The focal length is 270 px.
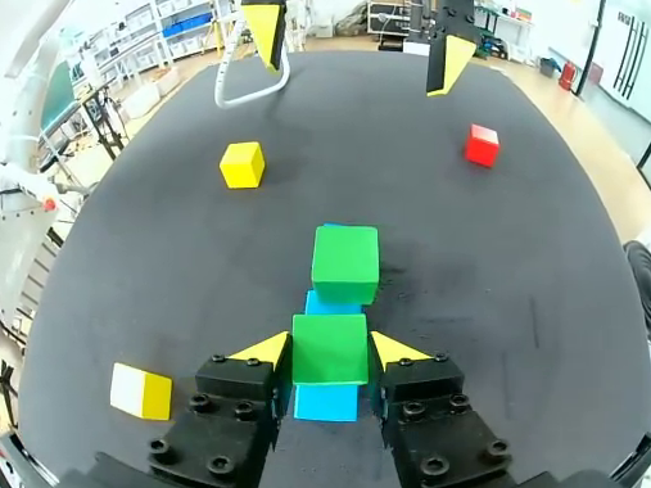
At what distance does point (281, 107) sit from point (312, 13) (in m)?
3.88

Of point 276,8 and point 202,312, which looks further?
point 202,312

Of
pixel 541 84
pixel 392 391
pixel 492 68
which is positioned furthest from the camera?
pixel 541 84

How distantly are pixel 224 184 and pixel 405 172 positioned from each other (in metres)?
0.17

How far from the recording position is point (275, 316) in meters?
0.17

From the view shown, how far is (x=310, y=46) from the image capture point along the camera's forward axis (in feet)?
9.02

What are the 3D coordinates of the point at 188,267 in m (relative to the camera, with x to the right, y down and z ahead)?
(-0.108, 0.019, 0.194)

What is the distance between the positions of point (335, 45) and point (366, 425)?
362.9 cm

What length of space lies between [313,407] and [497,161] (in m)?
0.29

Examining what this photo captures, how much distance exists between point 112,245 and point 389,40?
12.009 ft

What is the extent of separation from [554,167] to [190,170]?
1.406ft

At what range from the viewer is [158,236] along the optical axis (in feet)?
0.70

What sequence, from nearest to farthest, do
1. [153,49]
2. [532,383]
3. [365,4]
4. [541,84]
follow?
[532,383] < [541,84] < [365,4] < [153,49]

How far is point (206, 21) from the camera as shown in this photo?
8.984 ft

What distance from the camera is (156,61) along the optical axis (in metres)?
3.17

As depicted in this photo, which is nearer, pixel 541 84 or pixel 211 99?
pixel 211 99

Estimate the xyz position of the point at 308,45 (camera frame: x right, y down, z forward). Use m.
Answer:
(-0.247, -2.528, 2.787)

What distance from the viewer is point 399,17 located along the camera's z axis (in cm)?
235.2

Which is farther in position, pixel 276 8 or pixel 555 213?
pixel 555 213

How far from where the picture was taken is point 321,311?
0.14 meters

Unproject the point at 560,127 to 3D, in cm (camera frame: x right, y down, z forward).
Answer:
(216.9, -107.3, 162.7)

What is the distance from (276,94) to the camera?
1.133ft

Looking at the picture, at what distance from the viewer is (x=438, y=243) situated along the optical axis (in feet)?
0.63
